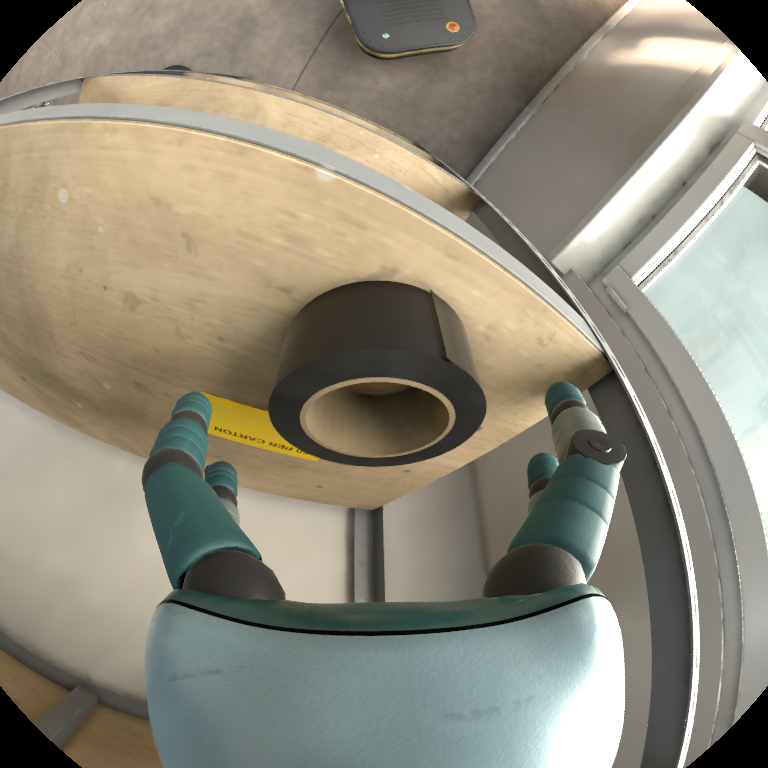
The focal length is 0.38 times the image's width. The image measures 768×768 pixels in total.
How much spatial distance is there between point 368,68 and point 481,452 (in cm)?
147.8

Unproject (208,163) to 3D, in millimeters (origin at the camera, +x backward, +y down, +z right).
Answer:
(-83, -92, -73)

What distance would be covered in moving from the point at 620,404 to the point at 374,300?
0.21 metres

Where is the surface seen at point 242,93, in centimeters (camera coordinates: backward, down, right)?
(-27.2, -47.7, -23.2)

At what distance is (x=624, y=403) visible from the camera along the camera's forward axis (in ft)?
0.60

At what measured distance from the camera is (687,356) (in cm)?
33.7

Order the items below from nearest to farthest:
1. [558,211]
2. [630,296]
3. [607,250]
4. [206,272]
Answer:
[206,272] < [630,296] < [607,250] < [558,211]

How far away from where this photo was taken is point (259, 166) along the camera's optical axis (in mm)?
89

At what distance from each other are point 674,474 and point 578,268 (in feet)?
1.70

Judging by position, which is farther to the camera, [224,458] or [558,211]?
[558,211]

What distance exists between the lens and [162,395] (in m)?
0.21

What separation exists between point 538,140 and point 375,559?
4.620 feet

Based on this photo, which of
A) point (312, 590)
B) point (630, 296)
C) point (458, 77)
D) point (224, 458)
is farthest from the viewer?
point (458, 77)

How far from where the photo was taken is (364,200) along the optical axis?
10.6cm

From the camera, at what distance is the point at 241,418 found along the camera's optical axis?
9.18 inches

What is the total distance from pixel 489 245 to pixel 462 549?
0.62 metres

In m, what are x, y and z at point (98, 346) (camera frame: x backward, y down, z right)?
(-0.156, -0.030, -0.229)

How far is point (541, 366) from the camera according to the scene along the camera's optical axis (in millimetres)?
192

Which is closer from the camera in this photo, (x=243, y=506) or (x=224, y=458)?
(x=224, y=458)

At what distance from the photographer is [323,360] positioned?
0.370 ft

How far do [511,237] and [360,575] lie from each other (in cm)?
57.7

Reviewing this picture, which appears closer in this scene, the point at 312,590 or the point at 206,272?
the point at 206,272

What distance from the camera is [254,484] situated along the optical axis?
385 millimetres
